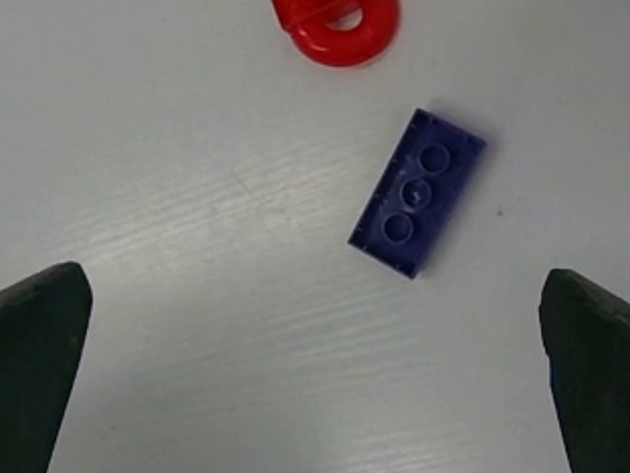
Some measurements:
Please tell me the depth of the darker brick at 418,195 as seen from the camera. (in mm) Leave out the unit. 329
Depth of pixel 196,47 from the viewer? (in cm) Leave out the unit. 36.8
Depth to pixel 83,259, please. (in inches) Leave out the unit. 15.4
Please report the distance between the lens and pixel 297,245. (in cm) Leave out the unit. 35.5
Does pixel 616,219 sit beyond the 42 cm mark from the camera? nope
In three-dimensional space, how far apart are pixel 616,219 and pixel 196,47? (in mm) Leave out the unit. 201
